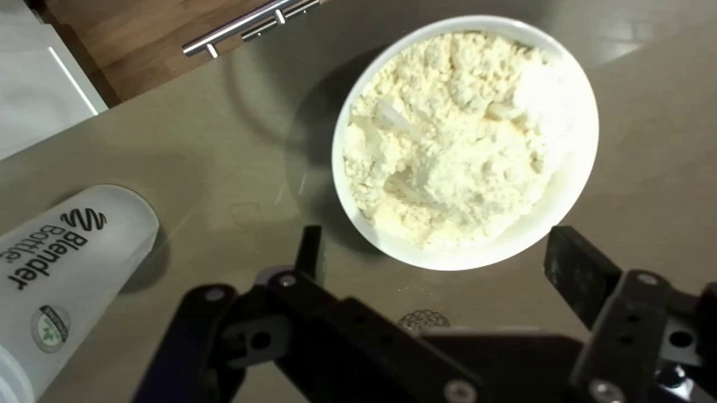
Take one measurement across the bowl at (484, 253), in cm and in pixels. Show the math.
Real size ~ 16.2 cm
Opposite edges: (367, 239), (562, 45)
Apparent size = sqrt((562 - 367)**2 + (239 - 45)**2) = 275 px
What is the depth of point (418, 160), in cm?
24.9
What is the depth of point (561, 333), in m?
0.409
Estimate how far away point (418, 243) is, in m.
0.291
